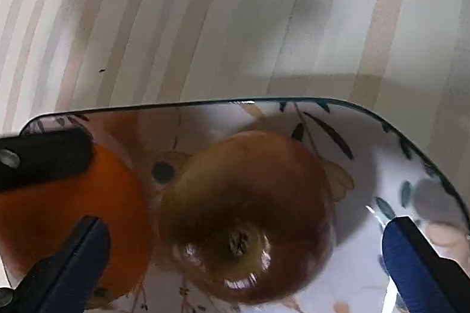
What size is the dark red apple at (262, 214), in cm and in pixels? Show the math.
Real size ≈ 5.9 cm
Opposite edges: (168, 256), (329, 185)
Apparent size = √((329 − 168)² + (256 − 185)²) = 176 px
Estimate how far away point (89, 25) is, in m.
0.221
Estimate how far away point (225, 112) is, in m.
0.152
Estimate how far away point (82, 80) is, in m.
0.220
